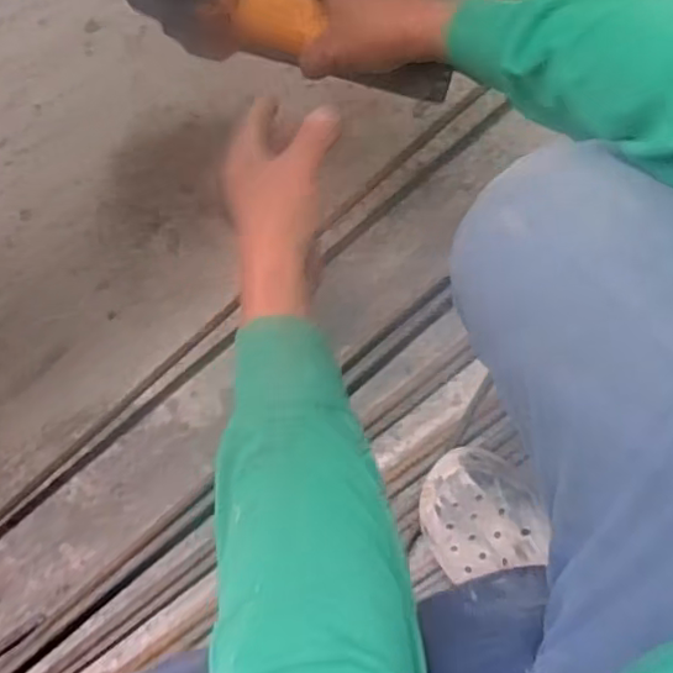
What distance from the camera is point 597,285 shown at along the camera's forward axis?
0.325 meters

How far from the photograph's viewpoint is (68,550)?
80.9 cm

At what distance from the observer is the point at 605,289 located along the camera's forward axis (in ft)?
1.065

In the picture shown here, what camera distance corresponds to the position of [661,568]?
36.4 centimetres

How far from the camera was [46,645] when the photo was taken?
817 mm

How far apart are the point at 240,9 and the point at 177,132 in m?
0.213

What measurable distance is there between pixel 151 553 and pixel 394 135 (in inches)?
19.18

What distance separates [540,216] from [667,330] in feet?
0.251

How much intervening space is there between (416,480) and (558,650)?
0.323m

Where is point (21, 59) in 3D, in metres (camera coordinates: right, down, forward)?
(-0.337, -0.300, 0.726)

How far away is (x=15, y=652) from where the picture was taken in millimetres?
833

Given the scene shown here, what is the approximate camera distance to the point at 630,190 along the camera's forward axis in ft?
1.089

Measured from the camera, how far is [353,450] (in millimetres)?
384

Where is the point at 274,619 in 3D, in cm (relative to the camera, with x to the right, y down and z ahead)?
(-2.5, 11.7, 34.6)

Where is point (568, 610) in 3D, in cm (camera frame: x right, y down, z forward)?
(12.0, 13.2, 39.2)

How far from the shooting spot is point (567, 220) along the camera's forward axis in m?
0.329
